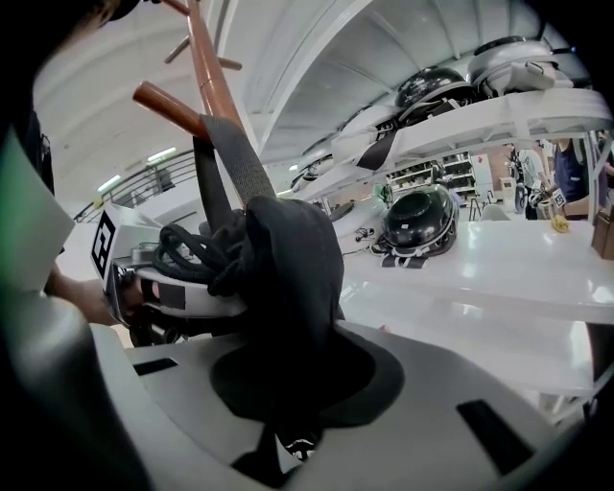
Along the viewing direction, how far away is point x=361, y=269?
It's 66.3 centimetres away.
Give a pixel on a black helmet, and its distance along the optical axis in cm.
x=421, y=216, 47.3 centimetres
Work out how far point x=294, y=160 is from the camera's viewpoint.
That's 139.3 centimetres.
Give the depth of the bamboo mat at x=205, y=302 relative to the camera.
I don't see the bamboo mat anywhere in the frame.
